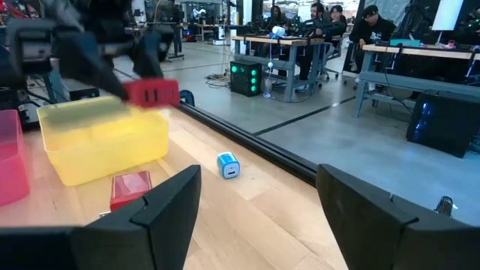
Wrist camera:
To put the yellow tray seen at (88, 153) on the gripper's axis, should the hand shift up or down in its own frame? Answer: down
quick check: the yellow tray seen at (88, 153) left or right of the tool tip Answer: left
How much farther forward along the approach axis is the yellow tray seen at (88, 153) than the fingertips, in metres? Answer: 0.246
